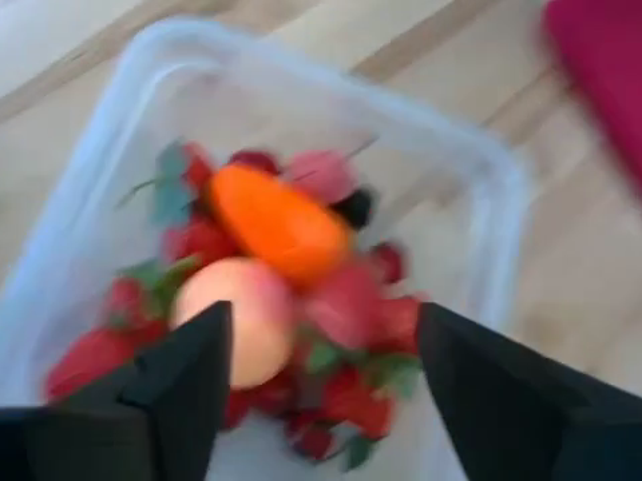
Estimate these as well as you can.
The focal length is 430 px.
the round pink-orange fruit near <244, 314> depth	7.6 in
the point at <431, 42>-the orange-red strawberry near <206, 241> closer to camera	the orange-red strawberry near <206, 241>
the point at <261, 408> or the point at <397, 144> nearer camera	the point at <261, 408>
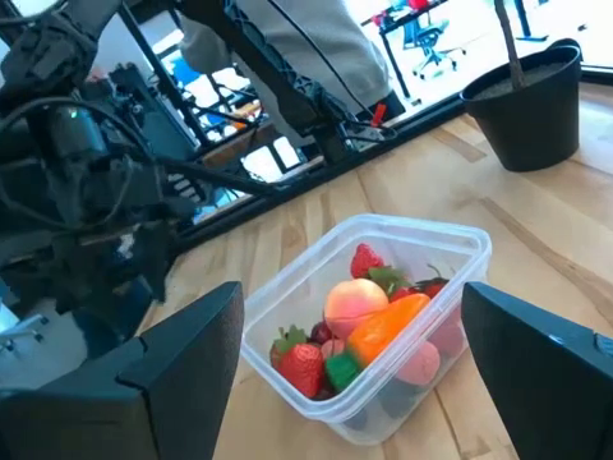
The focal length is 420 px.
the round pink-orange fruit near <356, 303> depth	12.3 in
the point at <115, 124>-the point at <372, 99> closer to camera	the point at <115, 124>
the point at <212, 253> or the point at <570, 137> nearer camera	the point at <570, 137>
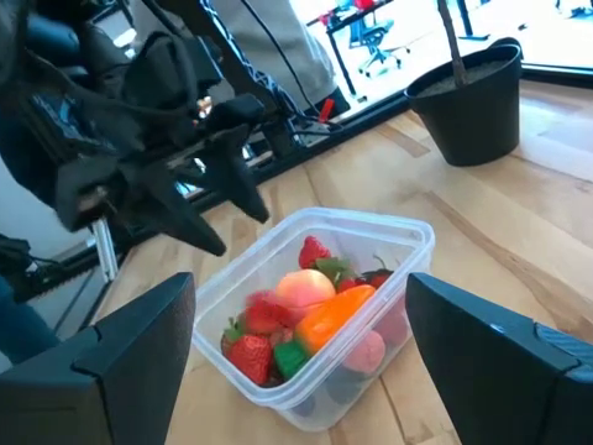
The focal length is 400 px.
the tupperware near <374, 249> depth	13.3 in
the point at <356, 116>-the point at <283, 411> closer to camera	the point at <283, 411>
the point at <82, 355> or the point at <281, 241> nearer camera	the point at <82, 355>
